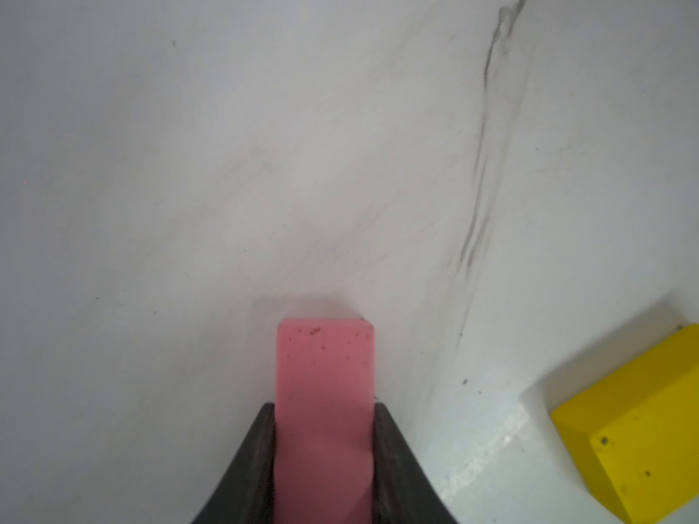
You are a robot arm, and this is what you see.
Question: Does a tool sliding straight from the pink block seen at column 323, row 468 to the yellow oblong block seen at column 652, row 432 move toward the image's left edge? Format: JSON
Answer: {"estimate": "no"}

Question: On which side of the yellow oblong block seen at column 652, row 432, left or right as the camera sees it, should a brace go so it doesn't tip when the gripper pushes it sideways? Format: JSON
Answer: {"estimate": "right"}

